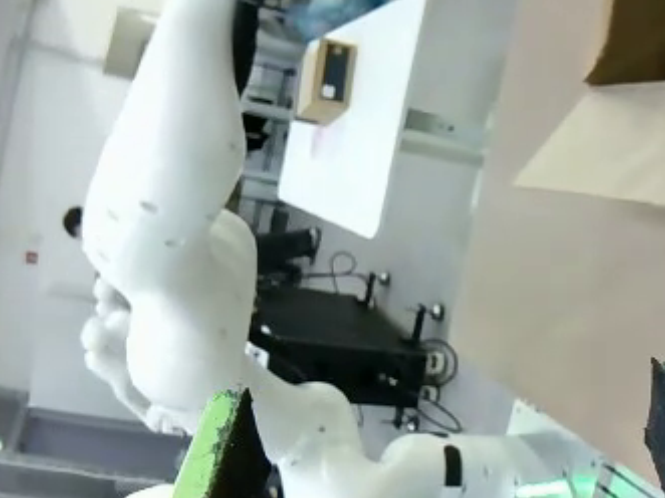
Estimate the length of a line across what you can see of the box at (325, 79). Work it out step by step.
Physical size ≈ 24.2 cm
Endpoints: (319, 123), (332, 40)
Apparent size = √((332 - 319)² + (123 - 40)²) = 84 px
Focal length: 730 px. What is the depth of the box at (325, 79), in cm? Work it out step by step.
Depth = focal length · physical size / apparent size = 730 · 24.2 / 84 = 210.3 cm
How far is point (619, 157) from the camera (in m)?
0.547
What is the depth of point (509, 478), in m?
0.916
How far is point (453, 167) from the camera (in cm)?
316.9
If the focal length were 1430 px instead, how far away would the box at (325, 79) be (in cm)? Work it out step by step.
Depth = focal length · physical size / apparent size = 1430 · 24.2 / 84 = 412.0 cm
